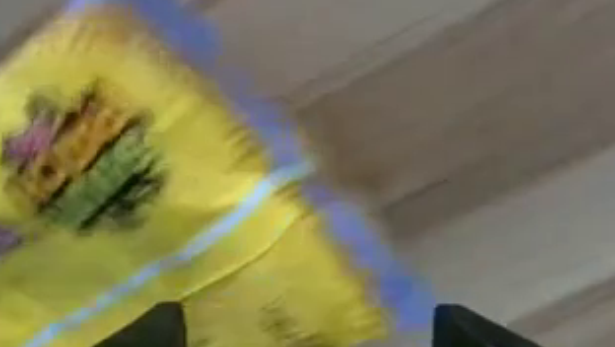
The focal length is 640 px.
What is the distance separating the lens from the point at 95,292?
0.104 meters

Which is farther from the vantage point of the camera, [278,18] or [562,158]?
[562,158]

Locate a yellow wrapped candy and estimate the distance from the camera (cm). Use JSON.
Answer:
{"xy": [117, 241], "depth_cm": 10.0}

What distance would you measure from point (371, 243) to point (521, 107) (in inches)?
1.38

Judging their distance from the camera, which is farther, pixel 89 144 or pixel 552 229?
pixel 552 229

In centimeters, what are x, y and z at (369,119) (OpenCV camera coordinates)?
(1.0, -0.9, 10.8)

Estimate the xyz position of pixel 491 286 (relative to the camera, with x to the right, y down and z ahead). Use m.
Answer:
(0.037, 0.023, 0.132)

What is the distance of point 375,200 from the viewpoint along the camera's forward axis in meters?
0.116

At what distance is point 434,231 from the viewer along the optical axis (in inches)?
4.81

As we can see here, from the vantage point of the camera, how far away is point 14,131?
0.293ft

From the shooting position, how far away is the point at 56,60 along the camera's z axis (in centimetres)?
8.6

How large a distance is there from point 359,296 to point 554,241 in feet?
0.141

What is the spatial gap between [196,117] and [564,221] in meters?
0.076

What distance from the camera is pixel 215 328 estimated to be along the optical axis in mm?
112

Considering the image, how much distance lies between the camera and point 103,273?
103 millimetres

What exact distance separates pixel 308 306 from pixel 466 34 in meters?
0.052

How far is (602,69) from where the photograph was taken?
0.367 ft
